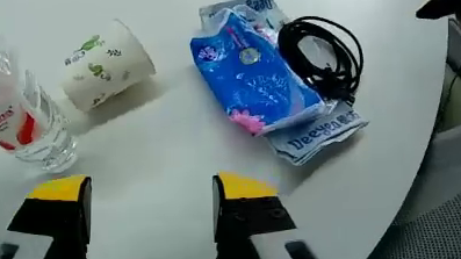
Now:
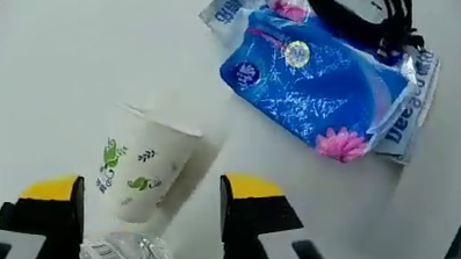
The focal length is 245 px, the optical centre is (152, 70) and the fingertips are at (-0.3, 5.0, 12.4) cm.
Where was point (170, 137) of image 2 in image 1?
[138, 52]
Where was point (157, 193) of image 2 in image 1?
[102, 86]
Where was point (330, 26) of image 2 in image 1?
[283, 54]
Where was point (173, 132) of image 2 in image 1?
[141, 51]
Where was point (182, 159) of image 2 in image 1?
[134, 77]
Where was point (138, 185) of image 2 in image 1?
[95, 70]
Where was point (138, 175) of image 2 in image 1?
[99, 63]
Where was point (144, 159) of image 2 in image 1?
[111, 54]
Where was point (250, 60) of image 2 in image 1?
[215, 46]
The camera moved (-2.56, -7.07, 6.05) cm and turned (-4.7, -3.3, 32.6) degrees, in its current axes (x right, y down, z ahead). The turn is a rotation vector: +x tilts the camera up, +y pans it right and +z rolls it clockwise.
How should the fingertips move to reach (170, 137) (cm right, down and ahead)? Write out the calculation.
Same point in image 1: (138, 52)
Lens distortion: small
Corrected for the turn = (138, 52) rotated by (4.7, 3.3, -32.6) degrees = (138, 39)
Shift in y = 39 - 137 = -98 px
Pixels from centre = 39 - 70 = -31 px
Depth = (focal length · move down - pixels from centre · move ahead) / shift = (245 · (-7.07) - (-31) · 6.05) / (-98) = (-1732.15 - (-187.55)) / (-98) = -1544.6 / (-98) = 15.8 cm
Right of the camera = (x - centre x) · depth / focal length = (170 - 152) · 15.8 / 245 = 1.2 cm
Down from the camera = (y - centre y) · depth / focal length = (137 - 70) · 15.8 / 245 = 4.3 cm
Offset = (right, down, depth) - fingertips = (1.2, 4.3, 15.8) - (-0.3, 5.0, 12.4) = (1.5, -0.7, 3.4) cm
Is that point where the fingertips would close? no
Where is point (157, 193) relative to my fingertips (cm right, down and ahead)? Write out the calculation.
Same point in image 1: (102, 86)
Lens distortion: too large to triangulate
Depth by eye ≈ 15.8 cm
Right of the camera ≈ 0.3 cm
Down from the camera ≈ 8.7 cm
Offset = (right, down, depth) - fingertips = (0.3, 8.7, 15.8) - (-0.3, 5.0, 12.4) = (0.6, 3.7, 3.4) cm
Is that point where the fingertips would close? no
